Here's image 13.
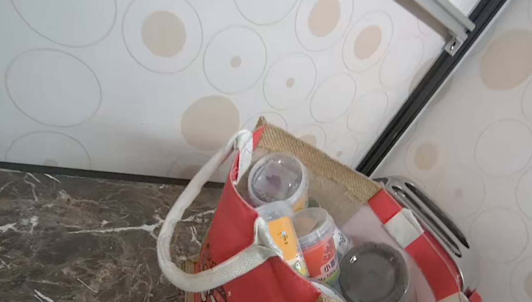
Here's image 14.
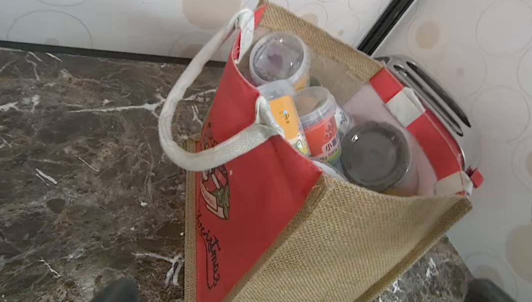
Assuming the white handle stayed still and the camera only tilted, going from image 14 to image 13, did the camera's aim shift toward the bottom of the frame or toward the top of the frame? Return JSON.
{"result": "toward the top of the frame"}

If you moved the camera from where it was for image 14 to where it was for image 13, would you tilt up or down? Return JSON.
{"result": "up"}

